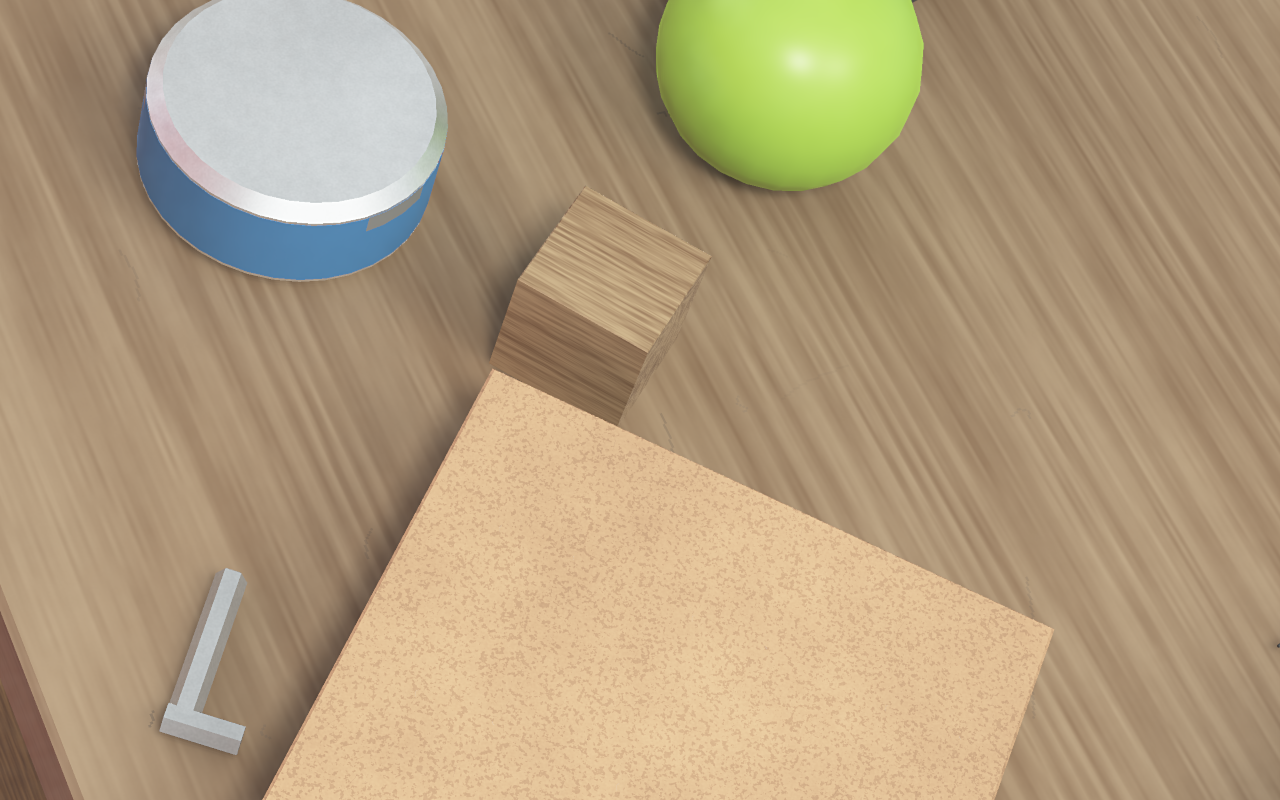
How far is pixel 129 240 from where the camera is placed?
2.815ft

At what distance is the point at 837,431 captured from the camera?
2.885ft

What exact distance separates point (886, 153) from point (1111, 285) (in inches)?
3.14

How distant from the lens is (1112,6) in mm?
1005

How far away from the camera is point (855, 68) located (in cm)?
87.3

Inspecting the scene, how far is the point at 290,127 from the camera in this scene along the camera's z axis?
84.9cm

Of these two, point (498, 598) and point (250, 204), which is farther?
point (250, 204)

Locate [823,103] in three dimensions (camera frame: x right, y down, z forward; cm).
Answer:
(5.2, -8.4, 87.2)

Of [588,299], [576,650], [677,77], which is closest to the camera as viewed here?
[576,650]

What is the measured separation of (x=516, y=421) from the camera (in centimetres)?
80.5

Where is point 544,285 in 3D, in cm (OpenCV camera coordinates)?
(-2.6, -3.1, 83.2)

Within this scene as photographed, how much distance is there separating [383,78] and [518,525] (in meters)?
0.15

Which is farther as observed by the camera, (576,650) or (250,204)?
(250,204)

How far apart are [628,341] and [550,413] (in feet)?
0.11

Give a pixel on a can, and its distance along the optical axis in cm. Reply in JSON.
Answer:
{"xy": [290, 136], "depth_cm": 84.7}

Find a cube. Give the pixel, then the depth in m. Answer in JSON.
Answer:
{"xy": [599, 307], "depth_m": 0.832}

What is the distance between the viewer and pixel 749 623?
0.79 m

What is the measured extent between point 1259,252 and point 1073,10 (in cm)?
10.5

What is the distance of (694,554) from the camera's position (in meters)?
0.80
